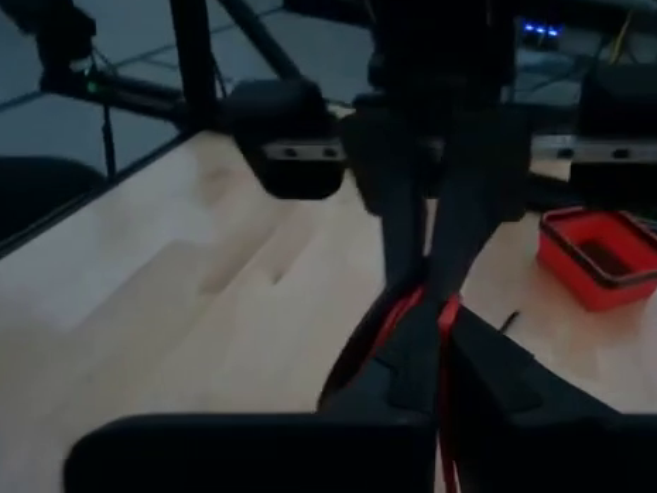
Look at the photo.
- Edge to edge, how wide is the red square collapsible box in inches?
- For the red square collapsible box, the width is 5.0 inches.
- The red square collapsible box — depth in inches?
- The distance from the camera to the red square collapsible box is 17.3 inches.
